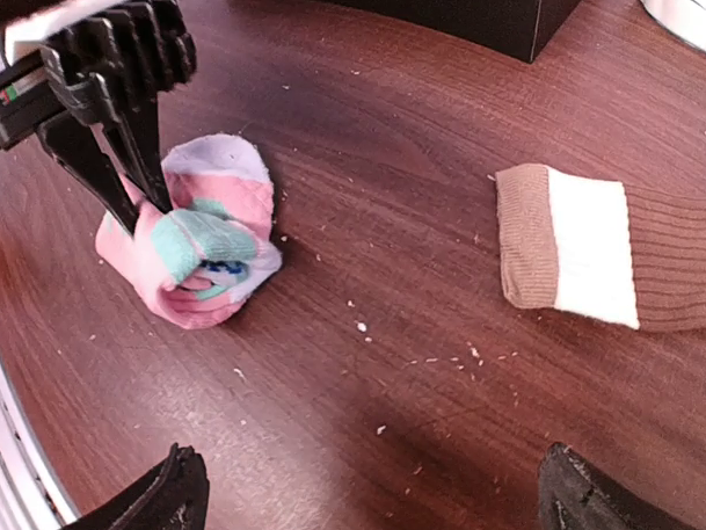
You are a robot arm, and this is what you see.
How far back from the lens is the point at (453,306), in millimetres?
166 mm.
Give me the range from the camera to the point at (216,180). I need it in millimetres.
188 mm.
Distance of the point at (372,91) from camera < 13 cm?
No.
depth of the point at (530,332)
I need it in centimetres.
15.4 cm.
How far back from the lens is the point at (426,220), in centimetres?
18.5 cm.
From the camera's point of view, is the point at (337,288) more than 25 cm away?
No.
